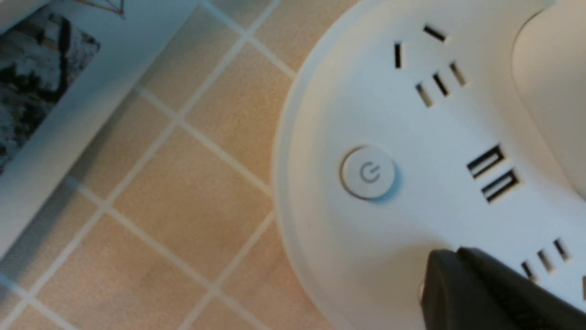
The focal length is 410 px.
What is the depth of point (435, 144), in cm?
11.7
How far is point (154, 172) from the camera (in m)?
0.137
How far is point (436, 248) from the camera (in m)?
0.117
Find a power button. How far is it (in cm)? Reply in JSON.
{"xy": [367, 166], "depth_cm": 11.3}
